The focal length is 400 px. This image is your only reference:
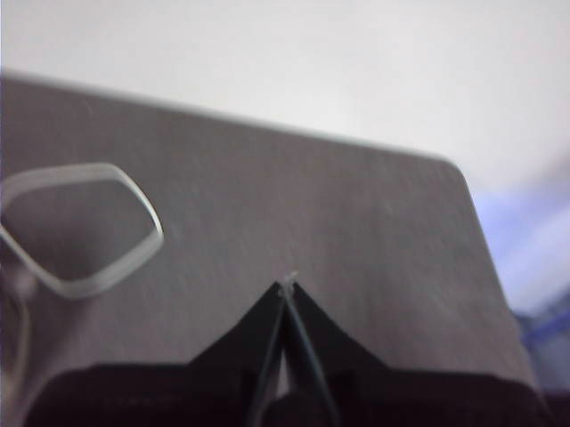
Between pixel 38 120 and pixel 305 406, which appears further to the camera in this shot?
pixel 38 120

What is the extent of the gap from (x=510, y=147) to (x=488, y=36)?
0.266 metres

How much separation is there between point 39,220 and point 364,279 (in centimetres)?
50.3

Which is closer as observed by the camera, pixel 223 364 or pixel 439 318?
pixel 223 364

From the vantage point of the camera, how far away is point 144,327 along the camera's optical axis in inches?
21.13

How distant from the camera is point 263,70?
70.9 cm

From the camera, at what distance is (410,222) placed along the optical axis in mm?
753

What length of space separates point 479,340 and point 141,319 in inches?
20.13

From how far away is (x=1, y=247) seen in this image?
21.74 inches

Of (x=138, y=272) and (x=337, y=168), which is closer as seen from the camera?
(x=138, y=272)

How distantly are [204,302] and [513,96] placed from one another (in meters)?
0.647

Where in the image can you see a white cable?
[85, 173]

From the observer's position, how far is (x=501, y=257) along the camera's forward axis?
1119mm

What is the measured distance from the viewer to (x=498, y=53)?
0.671 metres

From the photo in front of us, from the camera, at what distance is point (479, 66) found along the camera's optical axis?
691mm

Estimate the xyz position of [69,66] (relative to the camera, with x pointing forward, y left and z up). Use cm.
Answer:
(70.3, 38.9, 25.5)

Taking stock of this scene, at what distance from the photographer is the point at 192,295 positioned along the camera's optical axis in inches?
22.76

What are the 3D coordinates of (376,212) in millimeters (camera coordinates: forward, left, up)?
(751, -158, 0)
